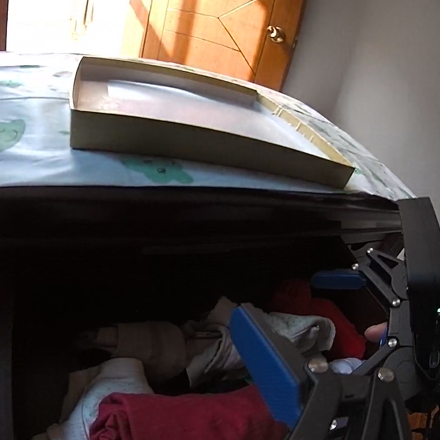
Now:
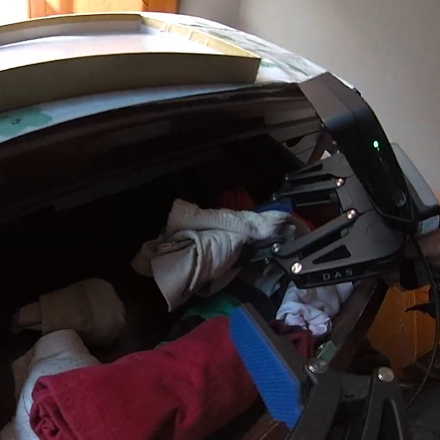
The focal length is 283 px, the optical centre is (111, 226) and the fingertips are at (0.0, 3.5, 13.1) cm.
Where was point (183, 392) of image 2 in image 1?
[228, 435]
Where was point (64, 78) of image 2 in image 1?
[204, 144]
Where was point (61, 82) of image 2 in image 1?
[200, 146]
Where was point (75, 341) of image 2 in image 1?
[140, 371]
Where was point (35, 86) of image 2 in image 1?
[180, 143]
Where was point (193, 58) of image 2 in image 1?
[304, 157]
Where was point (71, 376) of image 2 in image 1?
[143, 399]
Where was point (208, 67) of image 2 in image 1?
[312, 167]
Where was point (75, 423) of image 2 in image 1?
[139, 438]
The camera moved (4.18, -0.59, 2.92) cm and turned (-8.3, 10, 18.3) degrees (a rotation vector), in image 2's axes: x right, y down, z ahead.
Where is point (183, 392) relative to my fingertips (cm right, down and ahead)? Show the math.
Same point in image 1: (228, 435)
Lens distortion: too large to triangulate
Estimated depth ≈ 13.7 cm
Right of the camera ≈ 4.1 cm
Down from the camera ≈ 9.4 cm
From the fingertips = (right, down, depth) − fingertips = (4.1, 9.4, 13.7) − (0.0, 3.5, 13.1) = (4.1, 5.9, 0.6) cm
Would closing now pinch that exact spot? no
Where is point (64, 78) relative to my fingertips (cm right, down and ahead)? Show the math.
Same point in image 1: (204, 144)
Lens distortion: too large to triangulate
Estimated depth ≈ 17.5 cm
Right of the camera ≈ -3.3 cm
Down from the camera ≈ -10.3 cm
From the fingertips = (right, down, depth) − fingertips = (-3.3, -10.3, 17.5) − (0.0, 3.5, 13.1) = (-3.3, -13.8, 4.4) cm
Would closing now pinch that exact spot? no
